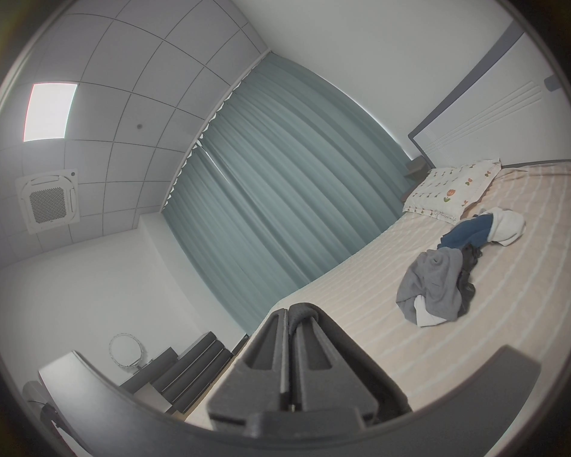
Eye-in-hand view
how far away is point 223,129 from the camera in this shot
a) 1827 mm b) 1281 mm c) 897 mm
a)

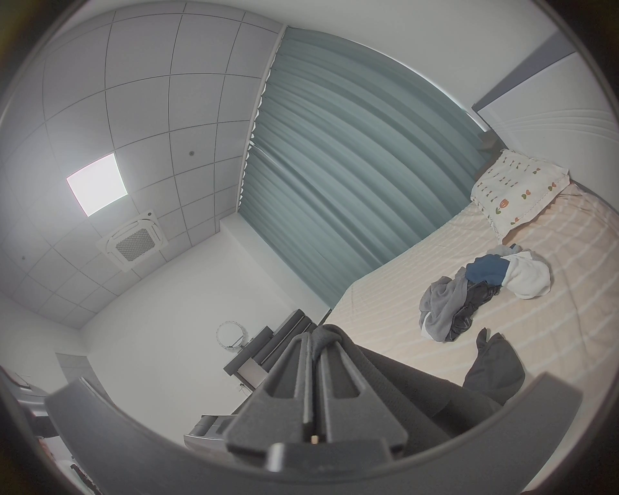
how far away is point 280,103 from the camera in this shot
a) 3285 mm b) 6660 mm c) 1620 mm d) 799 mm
c)

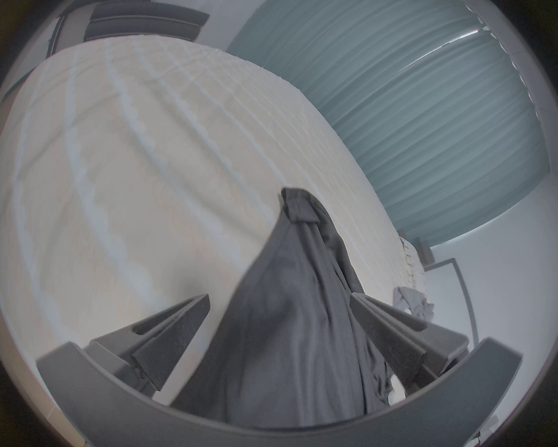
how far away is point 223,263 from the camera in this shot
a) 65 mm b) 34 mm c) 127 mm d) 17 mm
c)

